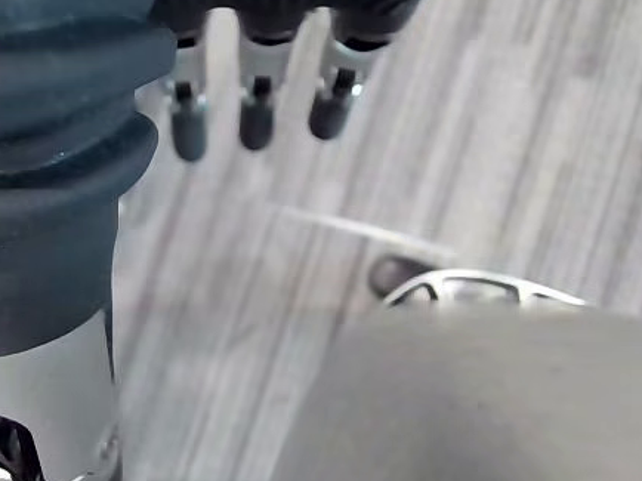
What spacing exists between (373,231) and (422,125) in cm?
16.5

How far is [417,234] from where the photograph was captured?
0.62m

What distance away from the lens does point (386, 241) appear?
626mm

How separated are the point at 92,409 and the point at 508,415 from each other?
11.9 cm

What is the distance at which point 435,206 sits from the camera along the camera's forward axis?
61.7 cm

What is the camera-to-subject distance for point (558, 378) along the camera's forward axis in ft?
0.50

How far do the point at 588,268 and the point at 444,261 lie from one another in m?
0.16

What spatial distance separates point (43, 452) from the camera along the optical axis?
61 mm

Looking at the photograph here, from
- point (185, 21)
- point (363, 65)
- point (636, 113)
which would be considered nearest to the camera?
point (185, 21)

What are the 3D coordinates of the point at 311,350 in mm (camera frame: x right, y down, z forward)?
(-15, 152, 627)

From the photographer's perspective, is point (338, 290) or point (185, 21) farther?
point (338, 290)

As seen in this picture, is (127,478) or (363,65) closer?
(363,65)

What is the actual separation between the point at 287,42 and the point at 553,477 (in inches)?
6.41

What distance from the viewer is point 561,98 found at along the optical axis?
59.8cm

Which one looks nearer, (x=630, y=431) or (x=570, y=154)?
(x=630, y=431)

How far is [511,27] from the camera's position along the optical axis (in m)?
0.63

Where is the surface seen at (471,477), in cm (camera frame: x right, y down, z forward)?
(4.0, 6.4, 12.8)

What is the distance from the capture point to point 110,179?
0.157 ft

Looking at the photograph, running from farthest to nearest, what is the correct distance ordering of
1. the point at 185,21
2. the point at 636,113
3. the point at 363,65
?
1. the point at 636,113
2. the point at 363,65
3. the point at 185,21

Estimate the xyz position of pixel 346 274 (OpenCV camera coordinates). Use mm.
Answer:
(35, 47, 632)

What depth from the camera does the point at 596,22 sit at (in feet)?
1.97

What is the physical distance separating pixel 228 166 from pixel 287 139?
10.6 centimetres

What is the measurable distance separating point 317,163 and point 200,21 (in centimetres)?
59.5
